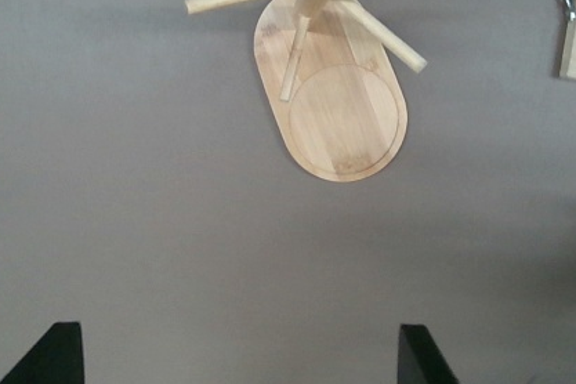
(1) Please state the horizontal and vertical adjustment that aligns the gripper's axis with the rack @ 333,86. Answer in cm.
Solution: right: 7.4 centimeters / up: 9.7 centimeters
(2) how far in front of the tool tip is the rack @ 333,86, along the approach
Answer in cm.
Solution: 42.4 centimeters
